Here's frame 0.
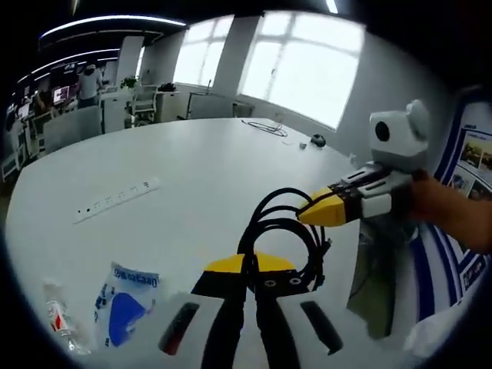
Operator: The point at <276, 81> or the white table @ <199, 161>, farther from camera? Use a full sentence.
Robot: Ranking the point at <276, 81> and the white table @ <199, 161> by depth, the farther comes out as the point at <276, 81>.
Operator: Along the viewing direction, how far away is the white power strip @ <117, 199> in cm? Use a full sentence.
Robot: From the viewpoint of this photo, the white power strip @ <117, 199> is 32.0 centimetres away.
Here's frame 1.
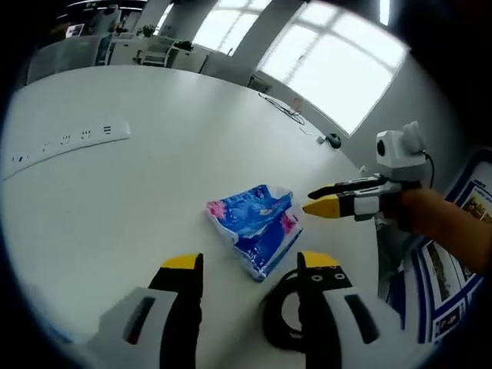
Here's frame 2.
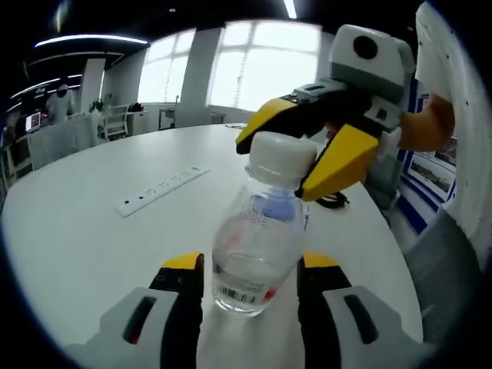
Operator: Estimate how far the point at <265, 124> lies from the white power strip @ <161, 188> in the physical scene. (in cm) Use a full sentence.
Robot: The white power strip @ <161, 188> and the point at <265, 124> are 30.7 centimetres apart.
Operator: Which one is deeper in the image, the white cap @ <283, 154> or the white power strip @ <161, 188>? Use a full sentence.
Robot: Between the white power strip @ <161, 188> and the white cap @ <283, 154>, the one lying at greater depth is the white power strip.
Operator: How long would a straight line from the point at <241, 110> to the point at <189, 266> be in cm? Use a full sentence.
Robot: The vector from the point at <241, 110> to the point at <189, 266> has a length of 263.0 centimetres.
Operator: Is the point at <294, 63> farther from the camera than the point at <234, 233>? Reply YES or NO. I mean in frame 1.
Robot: YES
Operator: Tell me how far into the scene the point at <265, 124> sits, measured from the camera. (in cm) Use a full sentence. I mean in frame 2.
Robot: The distance between the lens and the point at <265, 124> is 9.7 centimetres.
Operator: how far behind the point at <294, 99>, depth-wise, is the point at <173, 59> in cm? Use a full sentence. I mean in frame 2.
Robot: Relative to the camera, the point at <173, 59> is deeper than the point at <294, 99> by 235.7 centimetres.
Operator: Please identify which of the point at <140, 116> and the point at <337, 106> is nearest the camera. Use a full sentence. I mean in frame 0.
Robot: For the point at <140, 116> versus the point at <337, 106>, closer to the camera is the point at <337, 106>.
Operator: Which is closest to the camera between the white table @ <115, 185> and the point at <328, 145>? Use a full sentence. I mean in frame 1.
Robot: Of the white table @ <115, 185> and the point at <328, 145>, the one in front from the camera's view is the white table @ <115, 185>.
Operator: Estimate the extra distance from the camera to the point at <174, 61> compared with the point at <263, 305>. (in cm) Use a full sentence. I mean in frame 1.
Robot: Relative to the point at <263, 305>, the point at <174, 61> is further back by 186.5 centimetres.
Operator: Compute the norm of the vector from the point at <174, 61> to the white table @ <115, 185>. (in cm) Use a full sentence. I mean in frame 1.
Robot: The distance from the point at <174, 61> to the white table @ <115, 185> is 306.9 centimetres.
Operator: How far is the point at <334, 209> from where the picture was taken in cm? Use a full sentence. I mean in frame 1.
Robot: The estimated depth of the point at <334, 209> from the camera is 15.7 centimetres.
